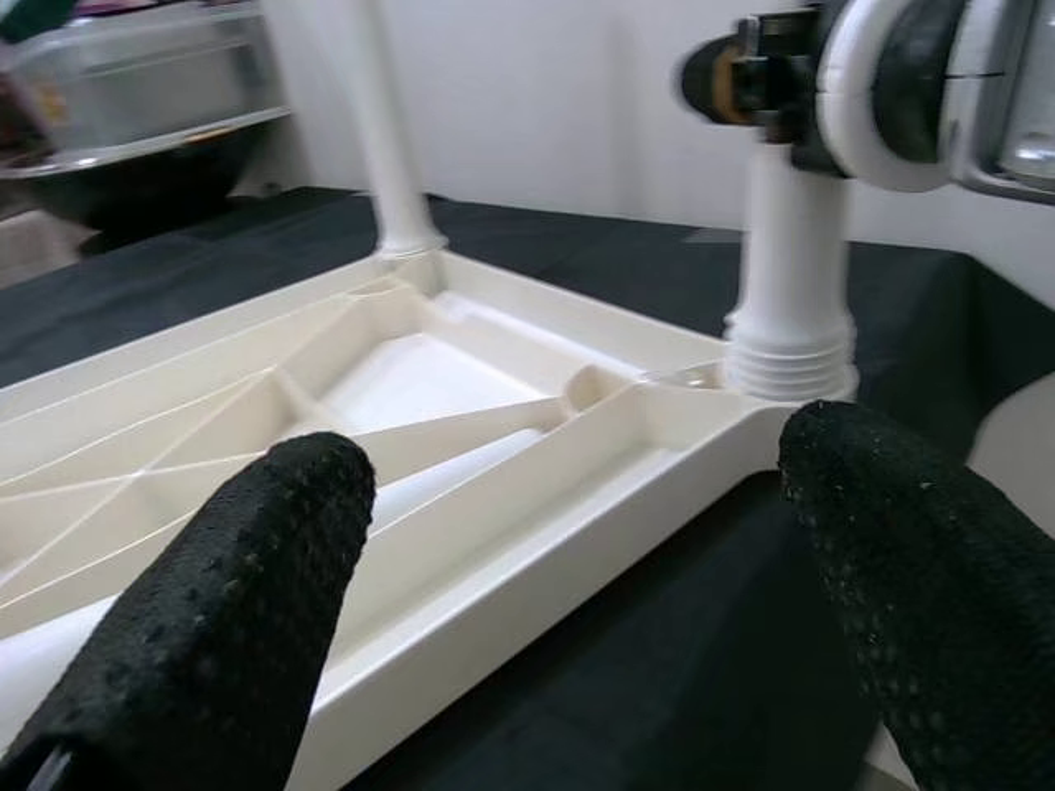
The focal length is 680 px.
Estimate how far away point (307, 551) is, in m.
0.076
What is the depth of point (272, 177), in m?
0.933
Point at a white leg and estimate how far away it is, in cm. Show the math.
Position in the image: (788, 333)
Opposite edges: (791, 167), (791, 401)
Apparent size = 401 − 167 = 234 px
Actual size ≈ 8.5 cm
Distance = focal length × actual size / apparent size = 680 × 8.5 / 234 = 24.7 cm
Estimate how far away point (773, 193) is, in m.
0.233
